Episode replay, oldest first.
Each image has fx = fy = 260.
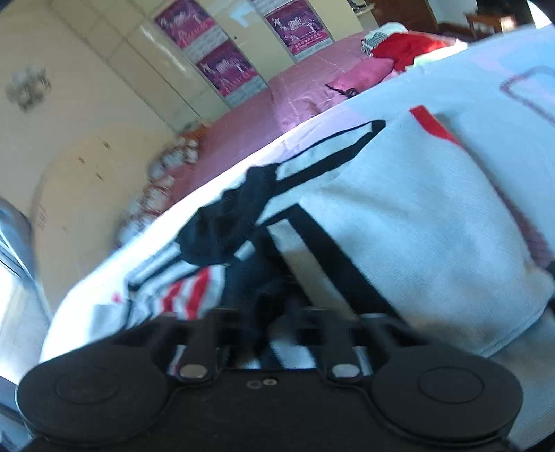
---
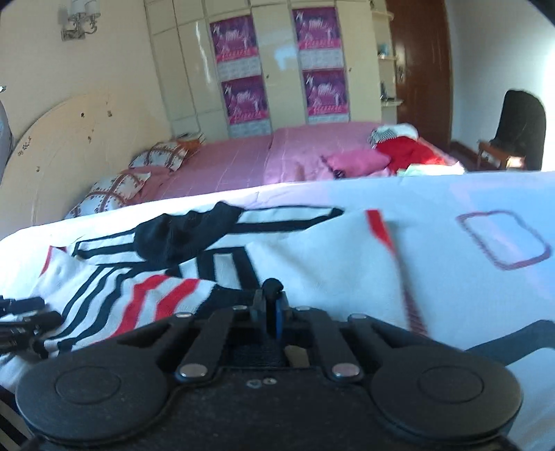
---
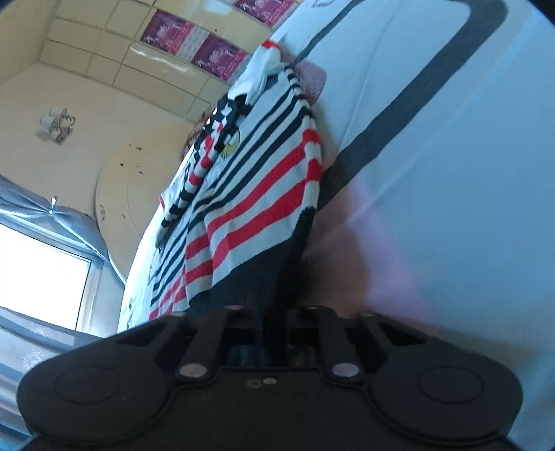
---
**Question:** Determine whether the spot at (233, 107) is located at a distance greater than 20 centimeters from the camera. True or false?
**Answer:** True

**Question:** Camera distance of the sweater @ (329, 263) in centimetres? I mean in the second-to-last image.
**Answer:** 22.1

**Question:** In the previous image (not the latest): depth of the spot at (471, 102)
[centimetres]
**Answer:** 210.8

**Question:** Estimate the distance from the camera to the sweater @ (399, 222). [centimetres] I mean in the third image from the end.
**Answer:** 14.6

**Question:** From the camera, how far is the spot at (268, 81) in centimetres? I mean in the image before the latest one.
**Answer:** 208.9

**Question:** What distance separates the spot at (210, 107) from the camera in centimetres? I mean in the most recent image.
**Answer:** 255.9

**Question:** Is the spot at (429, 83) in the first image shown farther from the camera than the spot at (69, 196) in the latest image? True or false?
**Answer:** False

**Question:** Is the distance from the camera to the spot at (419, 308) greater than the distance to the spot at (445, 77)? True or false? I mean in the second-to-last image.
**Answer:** False

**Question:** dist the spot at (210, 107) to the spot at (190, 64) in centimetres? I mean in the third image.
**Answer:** 56.0

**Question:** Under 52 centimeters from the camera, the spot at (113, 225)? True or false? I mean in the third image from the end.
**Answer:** False

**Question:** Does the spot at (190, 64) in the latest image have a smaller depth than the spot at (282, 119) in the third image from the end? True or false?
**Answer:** False

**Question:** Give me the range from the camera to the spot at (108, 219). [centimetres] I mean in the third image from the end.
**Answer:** 125.7

